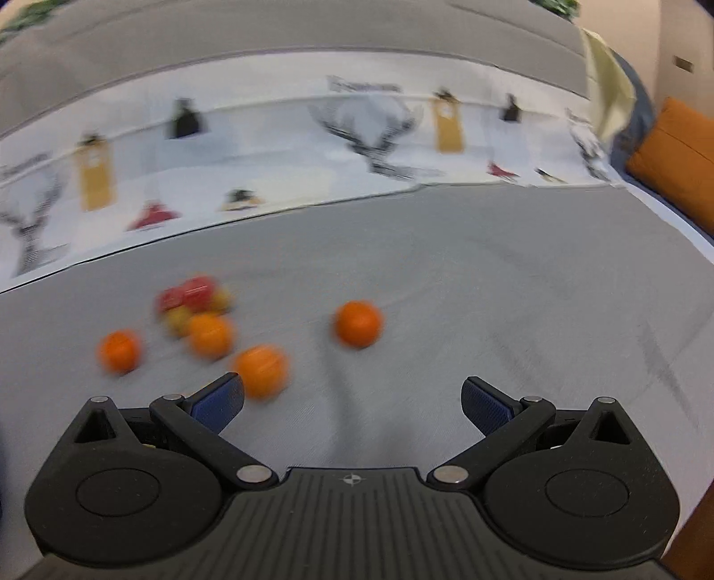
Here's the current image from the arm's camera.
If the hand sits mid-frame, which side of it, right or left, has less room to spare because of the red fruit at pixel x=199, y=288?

left

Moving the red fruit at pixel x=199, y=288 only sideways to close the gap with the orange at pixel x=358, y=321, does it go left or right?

right

